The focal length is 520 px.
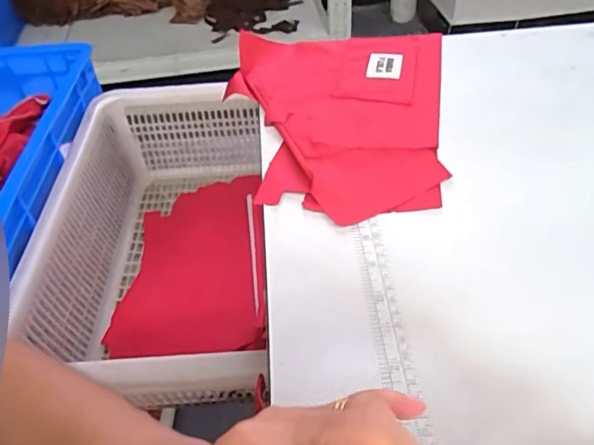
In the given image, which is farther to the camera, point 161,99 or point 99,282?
point 161,99

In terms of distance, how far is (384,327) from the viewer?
1.094 ft

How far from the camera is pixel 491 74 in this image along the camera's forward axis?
0.558m

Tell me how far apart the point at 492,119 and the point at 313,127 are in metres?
0.197

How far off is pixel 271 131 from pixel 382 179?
118 mm

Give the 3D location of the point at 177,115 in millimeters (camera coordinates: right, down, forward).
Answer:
(-175, -157, 762)

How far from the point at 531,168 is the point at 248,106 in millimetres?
406

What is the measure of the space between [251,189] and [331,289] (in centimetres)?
40.3

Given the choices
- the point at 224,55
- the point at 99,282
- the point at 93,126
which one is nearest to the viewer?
the point at 99,282

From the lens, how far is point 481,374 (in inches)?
12.13

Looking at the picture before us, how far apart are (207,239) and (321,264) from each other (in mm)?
356

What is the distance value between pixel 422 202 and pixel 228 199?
385mm

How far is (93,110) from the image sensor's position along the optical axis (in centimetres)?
71.8

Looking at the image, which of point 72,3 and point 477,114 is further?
point 72,3

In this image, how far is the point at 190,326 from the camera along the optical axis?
1.940 ft

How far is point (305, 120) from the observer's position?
478 millimetres

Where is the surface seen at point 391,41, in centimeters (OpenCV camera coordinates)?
(10.5, -20.1, 57.4)

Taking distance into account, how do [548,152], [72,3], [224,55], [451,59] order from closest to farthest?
[548,152]
[451,59]
[224,55]
[72,3]

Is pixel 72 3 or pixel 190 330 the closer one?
pixel 190 330

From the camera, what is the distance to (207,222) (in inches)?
28.37

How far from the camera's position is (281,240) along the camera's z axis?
39.4cm

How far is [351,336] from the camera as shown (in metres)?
0.333

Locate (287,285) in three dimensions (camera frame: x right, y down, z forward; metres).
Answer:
(-0.007, 0.044, 0.365)
